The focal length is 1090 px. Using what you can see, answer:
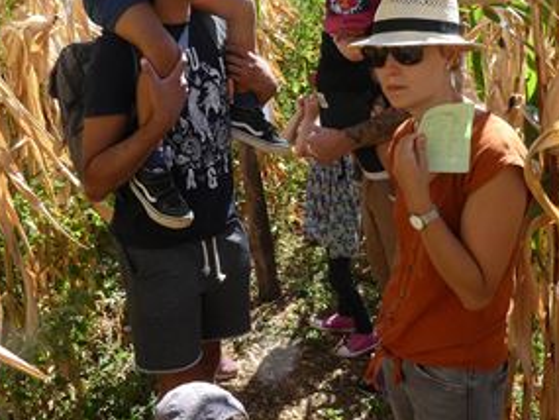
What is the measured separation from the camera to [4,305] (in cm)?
261

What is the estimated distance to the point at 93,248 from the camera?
9.83ft

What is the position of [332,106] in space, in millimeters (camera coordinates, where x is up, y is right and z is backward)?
(274, 141, -2901)

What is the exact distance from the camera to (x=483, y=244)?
1.78 metres

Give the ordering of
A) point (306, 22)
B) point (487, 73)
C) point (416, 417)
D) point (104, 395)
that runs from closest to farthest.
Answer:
point (416, 417) → point (487, 73) → point (104, 395) → point (306, 22)

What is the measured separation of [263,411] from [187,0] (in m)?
1.26

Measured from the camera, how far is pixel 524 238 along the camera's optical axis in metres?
1.92

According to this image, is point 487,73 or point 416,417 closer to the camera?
point 416,417

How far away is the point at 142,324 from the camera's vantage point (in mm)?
2371

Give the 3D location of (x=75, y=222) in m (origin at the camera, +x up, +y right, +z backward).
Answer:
(-0.03, -0.55, -2.93)

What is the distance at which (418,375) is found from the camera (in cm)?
192

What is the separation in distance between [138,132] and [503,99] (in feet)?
2.42

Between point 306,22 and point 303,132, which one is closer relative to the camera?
point 303,132

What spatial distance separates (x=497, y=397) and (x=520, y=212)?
0.35 meters

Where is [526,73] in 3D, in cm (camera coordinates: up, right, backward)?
(26, 47, -210)

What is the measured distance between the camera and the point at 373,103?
112 inches

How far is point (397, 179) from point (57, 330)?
43.6 inches

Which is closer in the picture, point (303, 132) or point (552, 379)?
point (552, 379)

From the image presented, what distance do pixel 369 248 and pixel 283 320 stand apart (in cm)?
67

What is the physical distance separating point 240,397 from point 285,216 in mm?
1363

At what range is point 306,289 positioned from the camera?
148 inches

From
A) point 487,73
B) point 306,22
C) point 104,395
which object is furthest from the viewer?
point 306,22

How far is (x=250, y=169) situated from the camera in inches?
143
